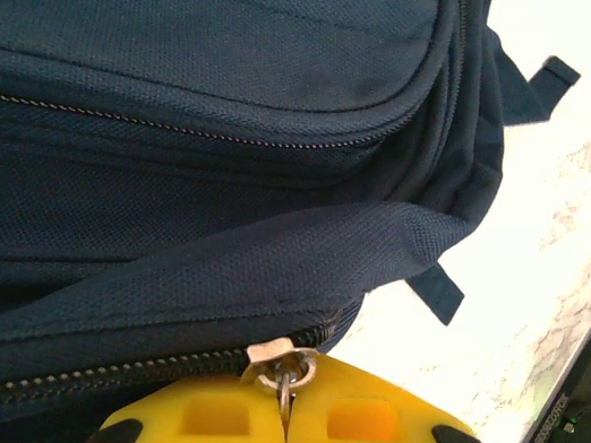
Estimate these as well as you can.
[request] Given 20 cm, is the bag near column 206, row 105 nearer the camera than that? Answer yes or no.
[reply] yes
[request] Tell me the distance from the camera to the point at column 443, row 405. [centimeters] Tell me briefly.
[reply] Around 28.1 cm.
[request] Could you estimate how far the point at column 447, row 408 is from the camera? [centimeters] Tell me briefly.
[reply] Estimated at 28.4 cm.
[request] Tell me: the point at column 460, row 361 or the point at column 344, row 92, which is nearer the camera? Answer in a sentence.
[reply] The point at column 344, row 92 is in front.
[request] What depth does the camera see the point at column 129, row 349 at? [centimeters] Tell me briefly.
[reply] Roughly 6.4 cm.
